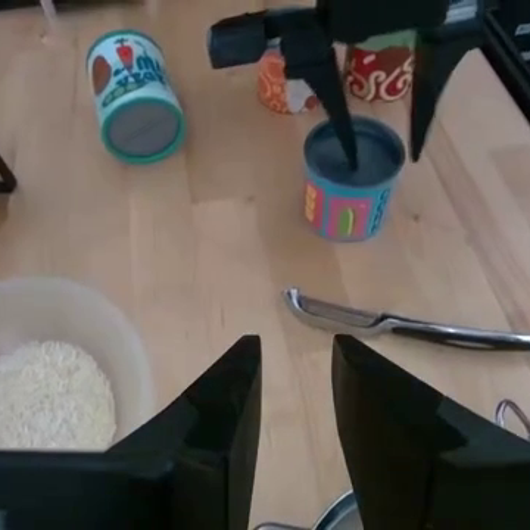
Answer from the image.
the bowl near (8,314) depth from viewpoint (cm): 28
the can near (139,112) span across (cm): 6
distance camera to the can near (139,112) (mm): 340
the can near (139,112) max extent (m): 0.10
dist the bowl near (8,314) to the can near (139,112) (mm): 164
